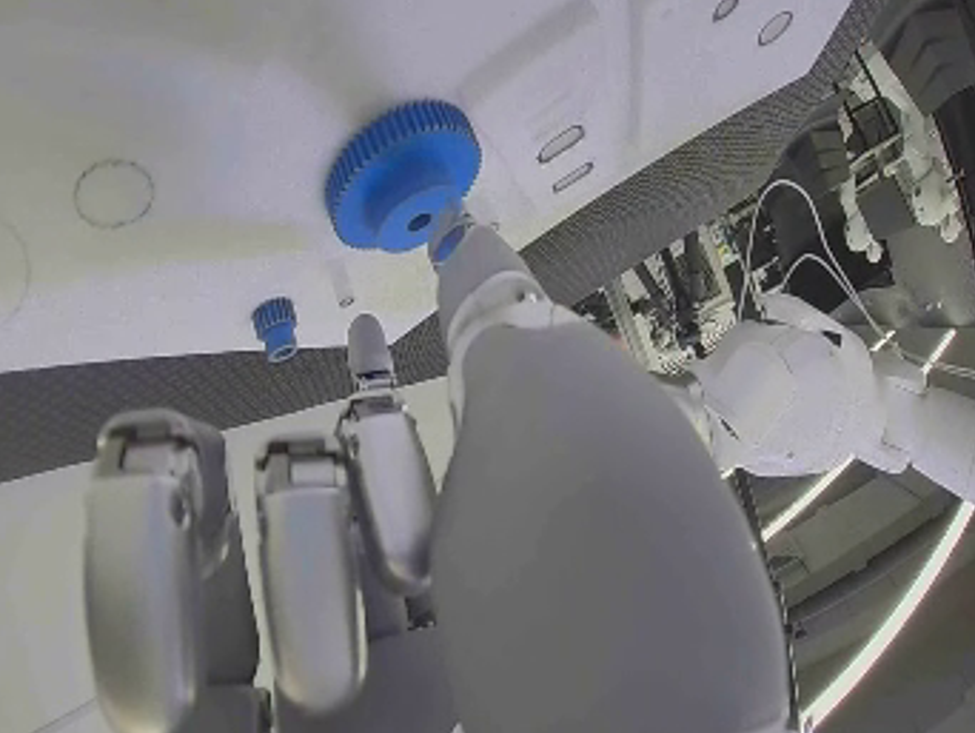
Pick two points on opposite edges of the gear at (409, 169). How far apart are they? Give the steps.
Actual span ≈ 5.9 cm
Opposite edges: (341, 238), (464, 115)
Span in pixels = √((464 - 341)² + (238 - 115)²) = 174 px
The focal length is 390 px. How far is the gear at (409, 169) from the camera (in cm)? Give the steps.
Distance = focal length × actual span / span in pixels = 390 × 5.9 / 174 = 13.2 cm
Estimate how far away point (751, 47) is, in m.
0.133
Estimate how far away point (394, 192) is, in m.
0.127
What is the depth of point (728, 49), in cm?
13.3
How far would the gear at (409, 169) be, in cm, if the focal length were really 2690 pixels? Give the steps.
Distance = focal length × actual span / span in pixels = 2690 × 5.9 / 174 = 91.2 cm
